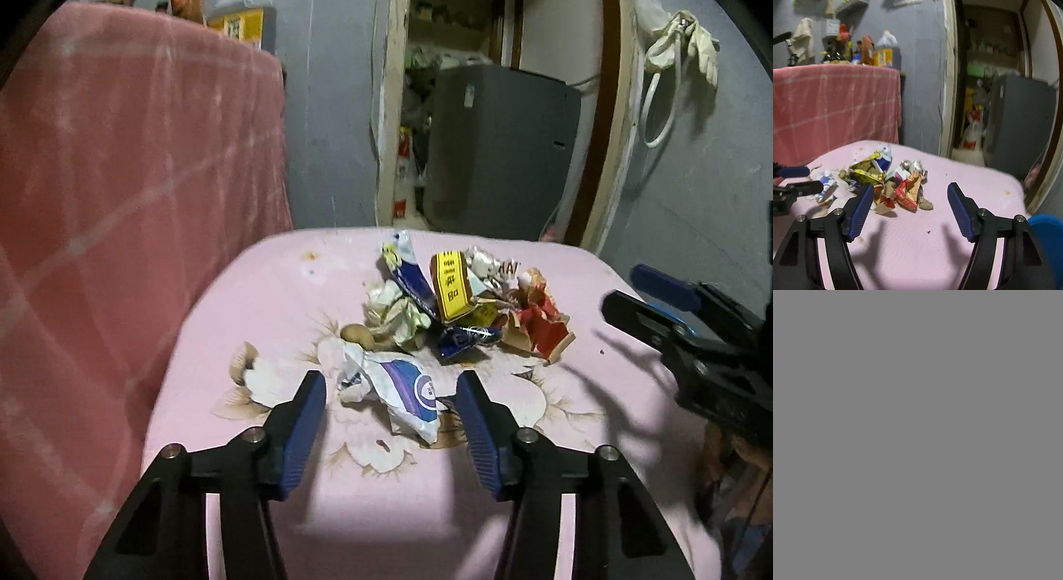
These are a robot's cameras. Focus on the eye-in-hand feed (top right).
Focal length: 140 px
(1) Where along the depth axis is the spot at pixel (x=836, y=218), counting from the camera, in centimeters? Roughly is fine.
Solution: Around 6 cm.
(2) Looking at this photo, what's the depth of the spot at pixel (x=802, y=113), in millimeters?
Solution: 235 mm.
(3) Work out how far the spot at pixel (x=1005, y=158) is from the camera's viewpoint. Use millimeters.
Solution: Around 935 mm.
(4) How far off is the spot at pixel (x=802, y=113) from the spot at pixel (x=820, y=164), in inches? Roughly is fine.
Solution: My estimate is 5 in.
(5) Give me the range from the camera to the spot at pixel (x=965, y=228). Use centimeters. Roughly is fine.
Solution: It's roughly 7 cm from the lens.
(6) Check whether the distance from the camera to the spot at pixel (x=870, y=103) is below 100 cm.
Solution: yes
